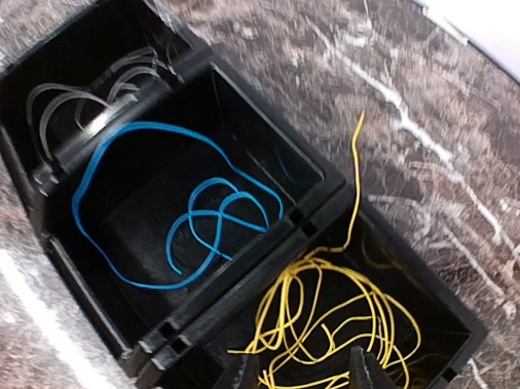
Prompt: Across the image, toward the black tray at column 448, row 337, which way does the three-compartment black bin at column 105, row 178 need to go? Left or right?
a) left
b) right
Response: b

Prompt: Is a 90 mm forward movement of the gripper going to undershoot the black tray at column 448, row 337 with the fingertips?
a) Yes
b) No
Response: b

